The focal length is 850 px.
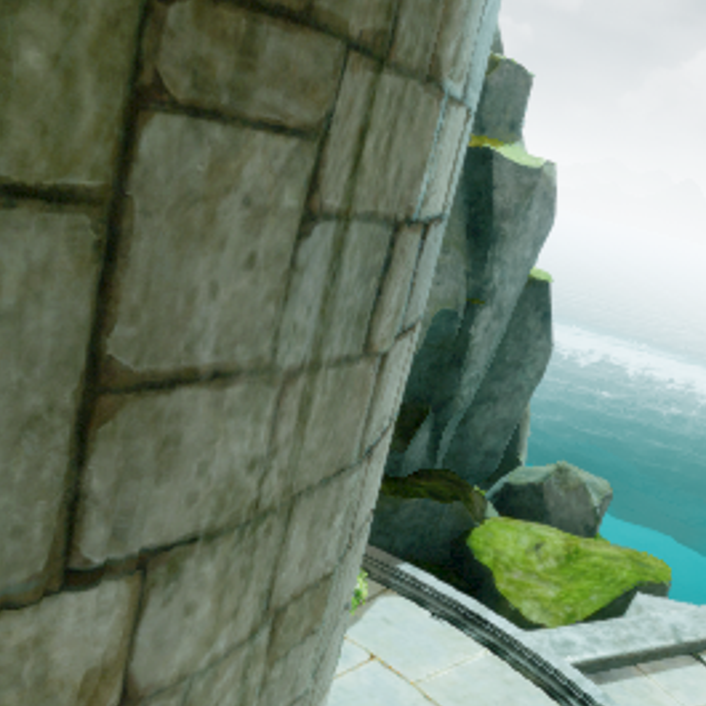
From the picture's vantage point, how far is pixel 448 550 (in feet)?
41.2

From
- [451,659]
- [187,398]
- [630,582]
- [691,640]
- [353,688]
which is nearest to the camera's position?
[187,398]

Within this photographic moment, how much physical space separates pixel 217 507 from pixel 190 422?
10.2 inches

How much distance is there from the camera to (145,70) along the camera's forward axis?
148 centimetres

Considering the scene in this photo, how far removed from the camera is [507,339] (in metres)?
14.7

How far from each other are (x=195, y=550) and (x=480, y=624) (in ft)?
26.7

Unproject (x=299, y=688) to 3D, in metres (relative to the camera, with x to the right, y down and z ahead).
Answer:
(-0.17, 1.11, 2.78)

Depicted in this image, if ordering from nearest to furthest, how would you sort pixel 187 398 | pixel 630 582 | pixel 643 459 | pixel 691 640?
pixel 187 398
pixel 691 640
pixel 630 582
pixel 643 459

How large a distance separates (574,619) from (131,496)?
10706 mm

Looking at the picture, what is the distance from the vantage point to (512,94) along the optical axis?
43.5 ft

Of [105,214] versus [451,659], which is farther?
[451,659]

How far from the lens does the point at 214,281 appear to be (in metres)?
1.75

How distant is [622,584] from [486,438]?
13.3 ft

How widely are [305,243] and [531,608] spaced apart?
10.5 m

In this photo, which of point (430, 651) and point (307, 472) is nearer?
point (307, 472)

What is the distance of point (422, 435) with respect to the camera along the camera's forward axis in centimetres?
1319

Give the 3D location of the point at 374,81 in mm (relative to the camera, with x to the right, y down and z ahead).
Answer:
(58, -608, 1973)

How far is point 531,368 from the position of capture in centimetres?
1504

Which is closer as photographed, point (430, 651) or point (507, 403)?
point (430, 651)

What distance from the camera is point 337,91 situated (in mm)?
1834

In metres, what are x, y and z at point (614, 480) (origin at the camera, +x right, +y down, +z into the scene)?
(14.80, 7.27, 46.38)

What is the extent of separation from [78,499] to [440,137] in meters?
1.43

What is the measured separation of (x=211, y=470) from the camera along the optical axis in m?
1.92
